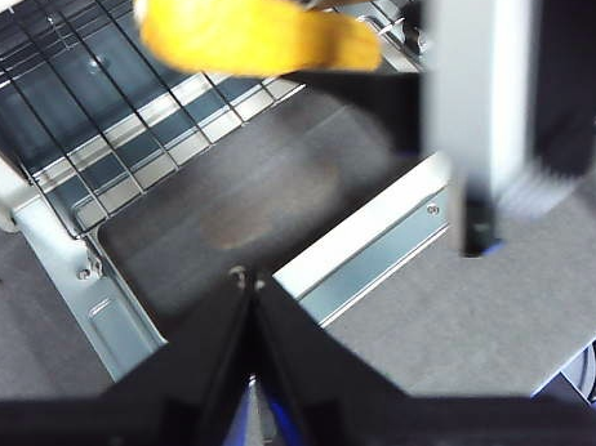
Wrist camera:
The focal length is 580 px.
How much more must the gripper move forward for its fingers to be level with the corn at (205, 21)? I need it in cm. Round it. 9
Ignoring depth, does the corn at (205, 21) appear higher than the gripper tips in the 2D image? yes
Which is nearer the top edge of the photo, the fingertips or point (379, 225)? point (379, 225)
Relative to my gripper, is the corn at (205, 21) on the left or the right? left
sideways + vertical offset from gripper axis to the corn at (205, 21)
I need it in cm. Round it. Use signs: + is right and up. [-2, 5]
